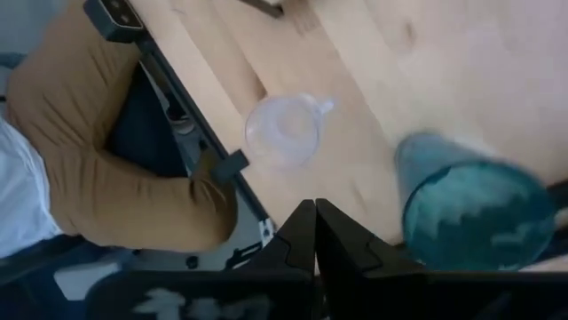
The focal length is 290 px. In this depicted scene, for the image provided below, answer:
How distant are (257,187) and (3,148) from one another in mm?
562

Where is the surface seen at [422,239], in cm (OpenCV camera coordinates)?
(10.0, 5.6, 20.7)

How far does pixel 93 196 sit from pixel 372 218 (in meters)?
0.569

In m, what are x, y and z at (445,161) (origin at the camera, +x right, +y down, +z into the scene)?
(0.110, 0.000, 0.194)

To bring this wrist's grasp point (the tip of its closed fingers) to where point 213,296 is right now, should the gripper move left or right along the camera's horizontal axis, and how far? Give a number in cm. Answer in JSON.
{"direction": "left", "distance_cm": 1.9}

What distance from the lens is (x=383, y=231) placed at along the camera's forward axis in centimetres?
37.3

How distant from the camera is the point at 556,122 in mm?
292

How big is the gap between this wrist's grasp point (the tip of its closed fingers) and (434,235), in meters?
0.139

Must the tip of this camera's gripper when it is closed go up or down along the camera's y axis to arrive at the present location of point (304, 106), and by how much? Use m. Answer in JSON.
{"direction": "up", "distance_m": 0.085}

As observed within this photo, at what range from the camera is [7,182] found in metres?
0.570

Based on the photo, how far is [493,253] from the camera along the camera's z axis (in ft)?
0.639

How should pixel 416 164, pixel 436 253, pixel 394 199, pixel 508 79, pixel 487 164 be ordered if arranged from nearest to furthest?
1. pixel 487 164
2. pixel 436 253
3. pixel 416 164
4. pixel 508 79
5. pixel 394 199

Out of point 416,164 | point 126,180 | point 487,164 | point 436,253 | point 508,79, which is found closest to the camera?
point 487,164

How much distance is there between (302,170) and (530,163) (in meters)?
0.253

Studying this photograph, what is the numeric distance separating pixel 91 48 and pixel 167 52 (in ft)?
1.025

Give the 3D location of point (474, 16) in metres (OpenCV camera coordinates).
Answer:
(0.187, -0.144, 0.280)

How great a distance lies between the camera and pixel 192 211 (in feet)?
1.861

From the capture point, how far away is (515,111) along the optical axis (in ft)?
0.975

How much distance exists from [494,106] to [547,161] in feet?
0.273

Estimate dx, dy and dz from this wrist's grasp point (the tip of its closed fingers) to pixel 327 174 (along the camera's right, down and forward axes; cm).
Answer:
(4.3, -0.2, 25.8)

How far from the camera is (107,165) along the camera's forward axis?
1.995ft

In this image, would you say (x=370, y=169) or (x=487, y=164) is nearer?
(x=487, y=164)

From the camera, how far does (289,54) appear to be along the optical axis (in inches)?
13.05

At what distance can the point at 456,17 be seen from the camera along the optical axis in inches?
11.17

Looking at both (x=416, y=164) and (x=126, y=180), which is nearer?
(x=416, y=164)

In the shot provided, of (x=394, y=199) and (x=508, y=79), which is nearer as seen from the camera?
(x=508, y=79)

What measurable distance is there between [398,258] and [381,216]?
1.063ft
